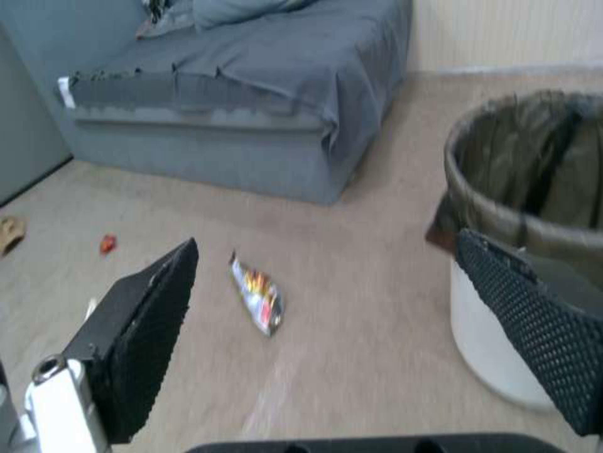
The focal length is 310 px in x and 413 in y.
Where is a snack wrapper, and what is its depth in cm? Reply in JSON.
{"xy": [259, 297], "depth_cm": 64.1}
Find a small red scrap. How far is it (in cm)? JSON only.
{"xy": [107, 244], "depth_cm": 88.3}
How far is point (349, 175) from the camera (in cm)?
88.2
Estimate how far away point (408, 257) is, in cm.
66.7
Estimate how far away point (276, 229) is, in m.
0.792
